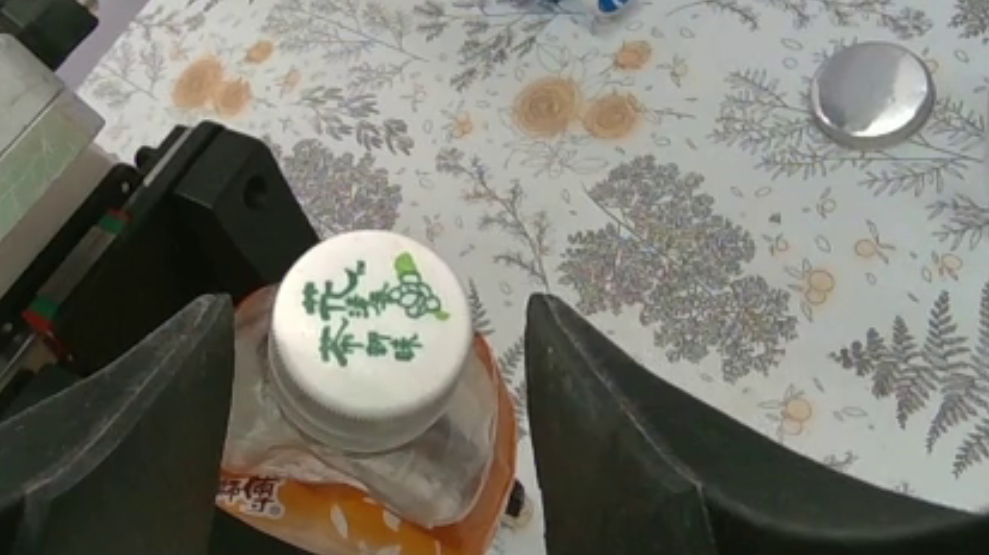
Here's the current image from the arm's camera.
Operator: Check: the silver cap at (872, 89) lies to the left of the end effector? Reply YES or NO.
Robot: NO.
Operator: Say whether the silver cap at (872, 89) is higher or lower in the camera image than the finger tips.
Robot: Higher.
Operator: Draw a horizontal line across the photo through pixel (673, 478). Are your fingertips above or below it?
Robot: Above.
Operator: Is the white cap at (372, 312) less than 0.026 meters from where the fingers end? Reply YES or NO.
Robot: YES.
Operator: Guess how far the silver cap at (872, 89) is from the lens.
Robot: About 0.442 meters.
